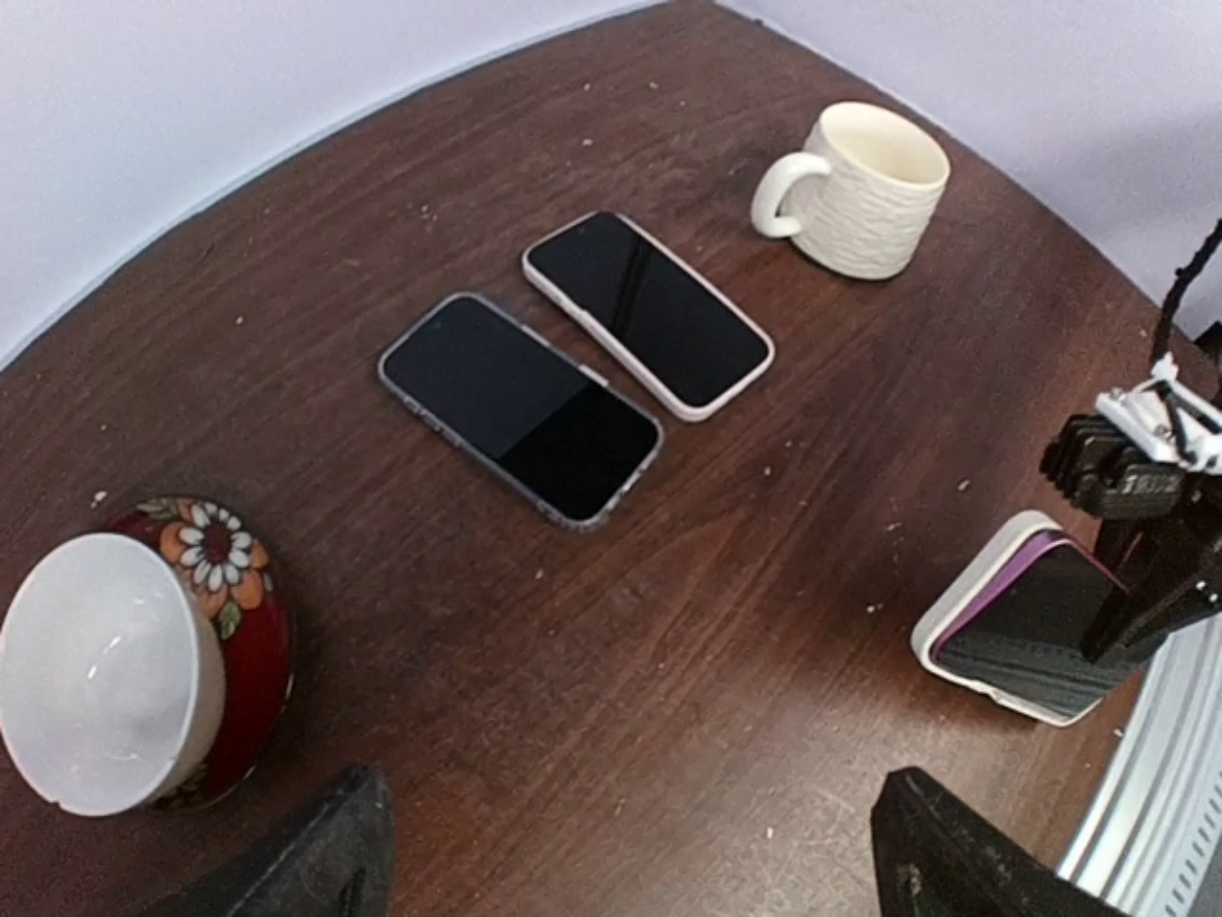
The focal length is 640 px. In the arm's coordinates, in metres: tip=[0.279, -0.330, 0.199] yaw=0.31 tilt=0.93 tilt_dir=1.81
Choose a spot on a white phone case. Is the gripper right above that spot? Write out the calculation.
White phone case: pixel (690, 411)
Where the gripper would land: (591, 806)
Offset right in the image ≈ 0.044 m
Offset up in the image ≈ 0.194 m
Image right, in the arm's axes = (cos(yaw), sin(yaw)) = (cos(0.31), sin(0.31)) = (0.952, 0.305)
Image up, in the arm's axes = (-sin(yaw), cos(yaw)) = (-0.305, 0.952)
Move = offset right × image right + offset up × image up = 0.044 × (0.952, 0.305) + 0.194 × (-0.305, 0.952) = (-0.017, 0.198) m
Goal = tip + move = (0.279, -0.330) + (-0.017, 0.198) = (0.262, -0.132) m
Length of the move = √((-0.017)² + 0.198²) = 0.199 m
Lined up (within 0.02 m)? 0.199 ≥ 0.02, so no
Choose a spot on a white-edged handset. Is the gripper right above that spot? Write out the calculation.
White-edged handset: pixel (690, 344)
Where the gripper would land: (591, 806)
Offset right in the image ≈ 0.046 m
Offset up in the image ≈ 0.235 m
Image right, in the arm's axes = (cos(yaw), sin(yaw)) = (cos(0.31), sin(0.31)) = (0.952, 0.305)
Image up, in the arm's axes = (-sin(yaw), cos(yaw)) = (-0.305, 0.952)
Move = offset right × image right + offset up × image up = 0.046 × (0.952, 0.305) + 0.235 × (-0.305, 0.952) = (-0.028, 0.238) m
Goal = tip + move = (0.279, -0.330) + (-0.028, 0.238) = (0.251, -0.092) m
Length of the move = √((-0.028)² + 0.238²) = 0.240 m
Lined up (within 0.02 m)? 0.240 ≥ 0.02, so no
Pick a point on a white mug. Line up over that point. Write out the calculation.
White mug: pixel (850, 199)
Where the gripper would land: (591, 806)
Offset right in the image ≈ 0.142 m
Offset up in the image ≈ 0.323 m
Image right, in the arm's axes = (cos(yaw), sin(yaw)) = (cos(0.31), sin(0.31)) = (0.952, 0.305)
Image up, in the arm's axes = (-sin(yaw), cos(yaw)) = (-0.305, 0.952)
Move = offset right × image right + offset up × image up = 0.142 × (0.952, 0.305) + 0.323 × (-0.305, 0.952) = (0.037, 0.351) m
Goal = tip + move = (0.279, -0.330) + (0.037, 0.351) = (0.316, 0.021) m
Length of the move = √(0.037² + 0.351²) = 0.353 m
Already lined up (within 0.02 m)? 0.353 ≥ 0.02, so no
